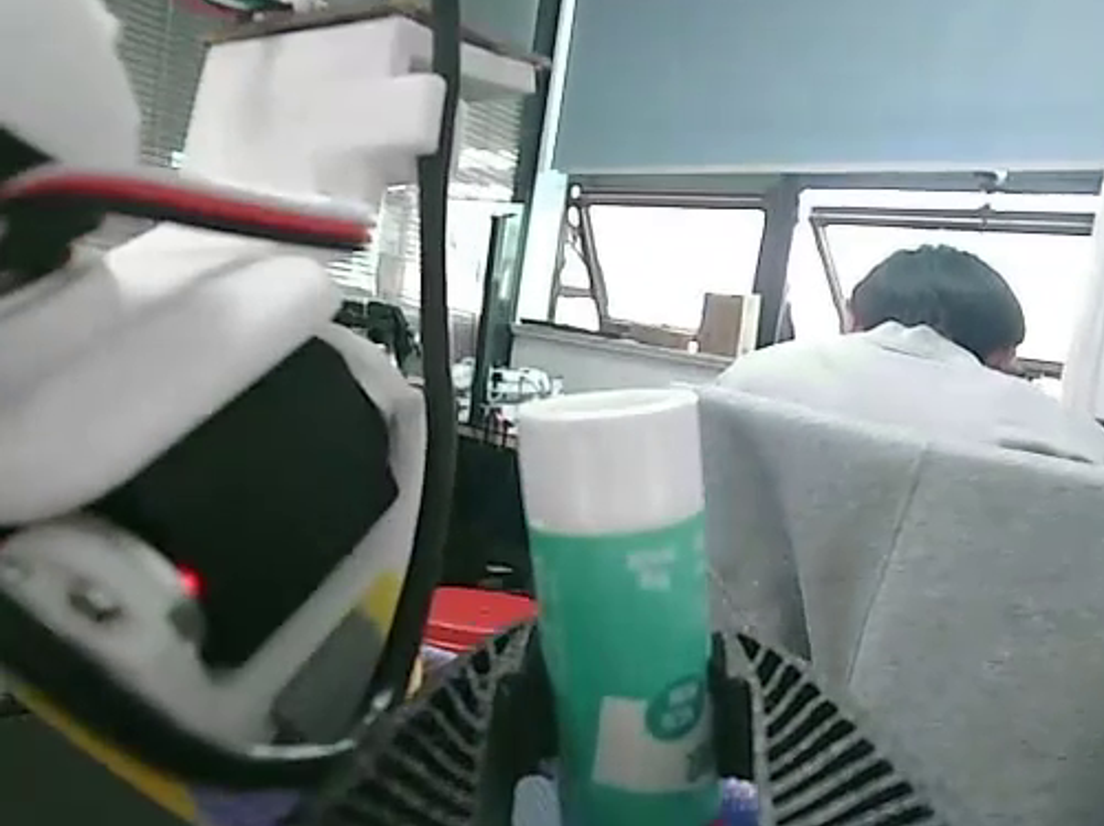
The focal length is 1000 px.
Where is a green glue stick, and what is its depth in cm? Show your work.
Pixel: (609, 461)
Opposite edges: (547, 664), (708, 654)
Size in pixels = √((708 − 547)² + (664 − 654)²) = 161 px
True size ≈ 2.0 cm
Distance = focal length × true size / size in pixels = 1000 × 2.0 / 161 = 12.4 cm
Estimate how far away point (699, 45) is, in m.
2.612
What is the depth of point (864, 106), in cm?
234.9
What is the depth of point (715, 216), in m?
2.549
